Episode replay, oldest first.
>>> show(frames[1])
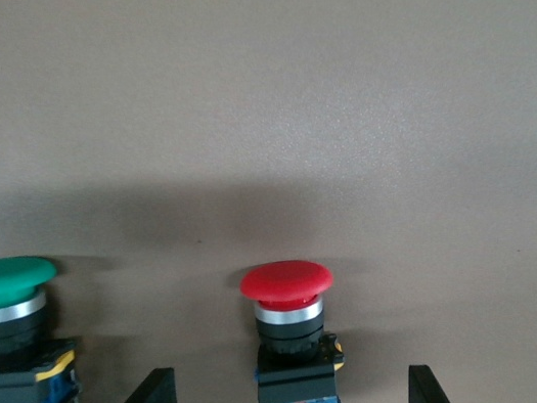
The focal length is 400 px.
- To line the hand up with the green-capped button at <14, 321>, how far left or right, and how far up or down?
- 10.9 cm left, 2.4 cm up.
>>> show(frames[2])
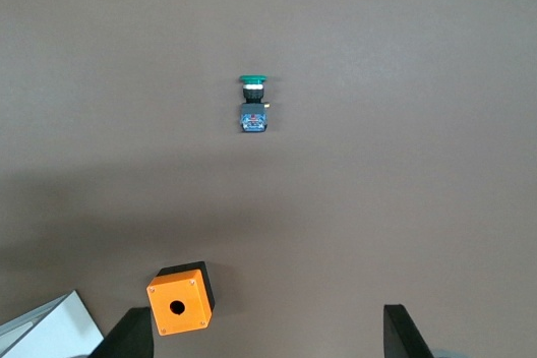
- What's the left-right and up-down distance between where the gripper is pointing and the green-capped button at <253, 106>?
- 4.2 cm left, 10.2 cm up.
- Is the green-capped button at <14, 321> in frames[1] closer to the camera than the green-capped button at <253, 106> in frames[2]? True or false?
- True.
